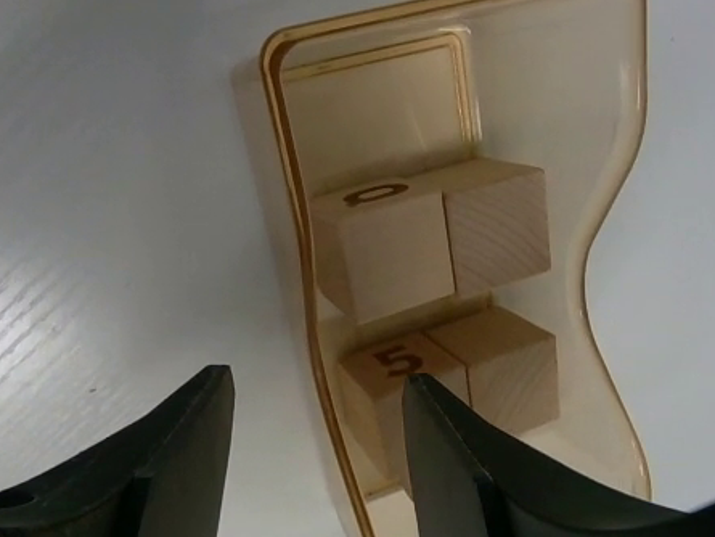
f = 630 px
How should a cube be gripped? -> Gently, by two opposite flat sides.
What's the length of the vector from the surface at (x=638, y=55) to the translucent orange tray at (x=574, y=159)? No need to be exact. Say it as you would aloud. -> Thirty-eight millimetres
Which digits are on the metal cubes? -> They're wooden; 0 and 5 show.
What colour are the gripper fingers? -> Black.
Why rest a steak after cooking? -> So it keeps its juices.
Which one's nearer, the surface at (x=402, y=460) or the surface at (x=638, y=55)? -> The surface at (x=402, y=460)
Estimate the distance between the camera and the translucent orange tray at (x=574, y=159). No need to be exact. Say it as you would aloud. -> Two hundred eight millimetres
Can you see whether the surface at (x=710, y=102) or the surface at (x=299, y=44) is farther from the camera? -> The surface at (x=710, y=102)
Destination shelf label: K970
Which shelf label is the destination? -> K970
